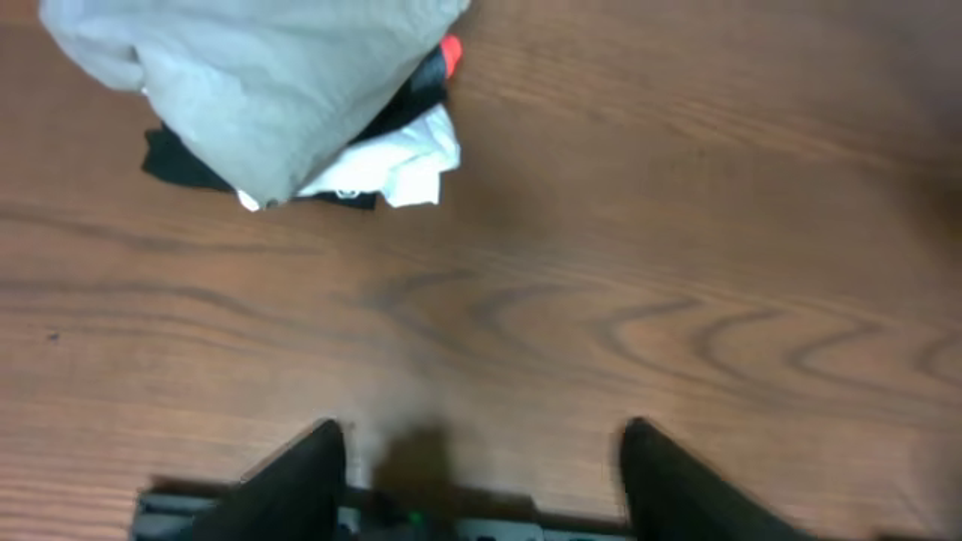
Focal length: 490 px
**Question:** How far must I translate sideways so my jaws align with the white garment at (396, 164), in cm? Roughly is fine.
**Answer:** Left by 8 cm.

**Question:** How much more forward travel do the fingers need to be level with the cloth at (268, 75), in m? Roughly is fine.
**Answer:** 0.26 m.

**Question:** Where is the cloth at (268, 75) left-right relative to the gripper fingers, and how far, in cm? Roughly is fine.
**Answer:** Left by 14 cm.

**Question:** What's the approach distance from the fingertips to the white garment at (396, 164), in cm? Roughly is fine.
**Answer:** 34 cm.

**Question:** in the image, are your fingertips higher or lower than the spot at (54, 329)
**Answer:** Lower.

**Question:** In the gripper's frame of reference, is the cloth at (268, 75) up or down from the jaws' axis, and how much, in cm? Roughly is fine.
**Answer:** Up by 5 cm.

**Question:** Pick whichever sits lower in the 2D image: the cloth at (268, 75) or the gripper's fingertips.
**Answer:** The gripper's fingertips.

